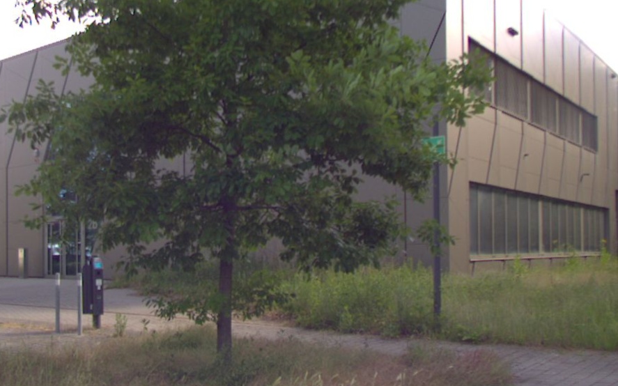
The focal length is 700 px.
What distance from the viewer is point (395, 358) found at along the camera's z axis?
899cm

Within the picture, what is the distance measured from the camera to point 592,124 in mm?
35195

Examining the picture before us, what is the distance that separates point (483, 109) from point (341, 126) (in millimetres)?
1213

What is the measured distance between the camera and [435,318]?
38.8ft

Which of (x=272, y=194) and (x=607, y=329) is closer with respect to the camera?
(x=272, y=194)

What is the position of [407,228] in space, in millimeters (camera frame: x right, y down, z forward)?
(1112, 406, 8390)

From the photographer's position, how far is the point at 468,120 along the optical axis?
571 centimetres

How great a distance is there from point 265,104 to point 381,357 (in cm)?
378

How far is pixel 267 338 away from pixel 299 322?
1.85 meters

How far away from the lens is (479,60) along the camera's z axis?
752cm

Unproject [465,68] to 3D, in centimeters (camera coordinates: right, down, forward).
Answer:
(153, -120, 749)

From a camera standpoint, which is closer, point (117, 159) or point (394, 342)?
point (117, 159)

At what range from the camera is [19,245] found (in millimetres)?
29398

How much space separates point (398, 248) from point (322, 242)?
70.4 inches

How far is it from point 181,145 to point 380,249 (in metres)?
2.59

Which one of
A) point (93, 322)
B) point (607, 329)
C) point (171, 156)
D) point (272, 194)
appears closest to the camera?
point (272, 194)

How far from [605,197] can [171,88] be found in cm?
3336

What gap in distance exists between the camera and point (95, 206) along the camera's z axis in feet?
24.7

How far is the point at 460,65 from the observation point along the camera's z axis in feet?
24.9

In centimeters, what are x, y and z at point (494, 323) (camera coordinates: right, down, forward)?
(285, 200, 1149)

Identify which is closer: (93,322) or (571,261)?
(93,322)

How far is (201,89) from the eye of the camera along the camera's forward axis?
6.54 m

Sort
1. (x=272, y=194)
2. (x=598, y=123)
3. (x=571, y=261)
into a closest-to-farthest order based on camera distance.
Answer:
(x=272, y=194) → (x=571, y=261) → (x=598, y=123)
